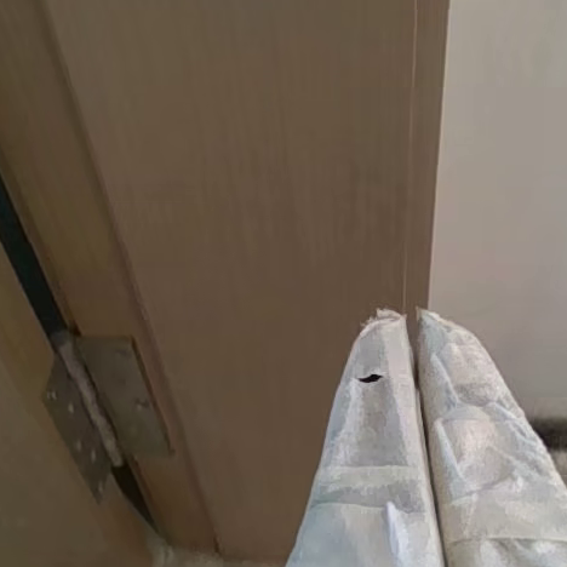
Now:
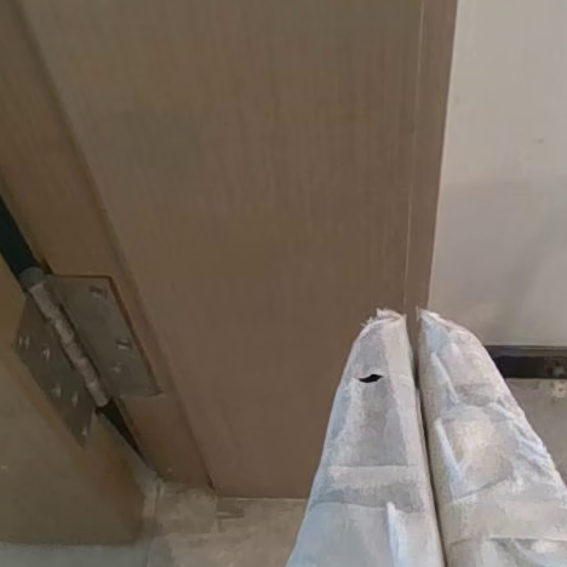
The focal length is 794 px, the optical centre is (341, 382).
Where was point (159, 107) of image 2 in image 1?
[186, 180]
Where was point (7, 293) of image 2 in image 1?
[40, 350]
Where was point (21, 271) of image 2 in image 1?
[52, 333]
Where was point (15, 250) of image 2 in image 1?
[48, 313]
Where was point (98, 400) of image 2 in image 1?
[114, 459]
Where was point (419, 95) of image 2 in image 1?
[413, 170]
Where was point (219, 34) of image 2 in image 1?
[241, 117]
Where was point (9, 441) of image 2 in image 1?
[30, 494]
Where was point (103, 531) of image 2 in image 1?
out of view
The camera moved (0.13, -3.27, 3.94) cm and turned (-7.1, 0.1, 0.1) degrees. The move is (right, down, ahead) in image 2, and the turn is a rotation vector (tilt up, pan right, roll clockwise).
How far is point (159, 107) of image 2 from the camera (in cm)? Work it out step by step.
Match in image 1: (186, 180)
Lens distortion: small
With the camera's turn undone = (186, 180) rotated by (7.1, -0.1, -0.1) degrees = (178, 71)
Shift in y = 71 - 107 = -36 px
Pixels from centre = 71 - 382 = -311 px
Depth = (focal length * move down - pixels from centre * move ahead) / shift = (794 * (-3.27) - (-311) * 3.94) / (-36) = (-2596.38 - (-1225.34)) / (-36) = -1371.04 / (-36) = 38.1 cm
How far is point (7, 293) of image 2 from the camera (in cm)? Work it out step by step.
Match in image 1: (40, 350)
Lens distortion: small
With the camera's turn undone = (40, 350) rotated by (7.1, -0.1, -0.1) degrees = (34, 251)
Shift in y = 251 - 293 = -42 px
Pixels from centre = 251 - 382 = -131 px
Depth = (focal length * move down - pixels from centre * move ahead) / shift = (794 * (-3.27) - (-131) * 3.94) / (-42) = (-2596.38 - (-516.14)) / (-42) = -2080.24 / (-42) = 49.5 cm
